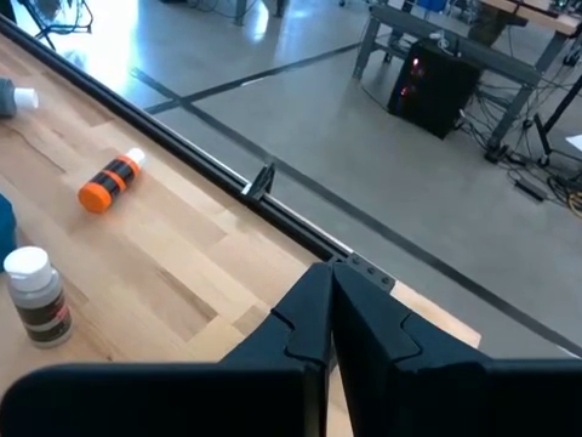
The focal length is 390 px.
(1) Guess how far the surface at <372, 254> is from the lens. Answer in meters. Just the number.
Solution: 1.76
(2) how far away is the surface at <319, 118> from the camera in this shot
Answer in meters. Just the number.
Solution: 2.57
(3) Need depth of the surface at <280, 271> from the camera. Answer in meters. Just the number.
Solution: 0.46
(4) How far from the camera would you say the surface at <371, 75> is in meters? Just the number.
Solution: 3.25
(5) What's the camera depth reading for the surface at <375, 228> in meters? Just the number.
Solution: 1.89
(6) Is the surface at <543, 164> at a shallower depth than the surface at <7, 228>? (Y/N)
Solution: N
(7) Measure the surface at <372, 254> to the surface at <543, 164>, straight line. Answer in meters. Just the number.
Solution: 1.77
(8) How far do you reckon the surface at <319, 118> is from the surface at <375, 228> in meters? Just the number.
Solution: 1.00
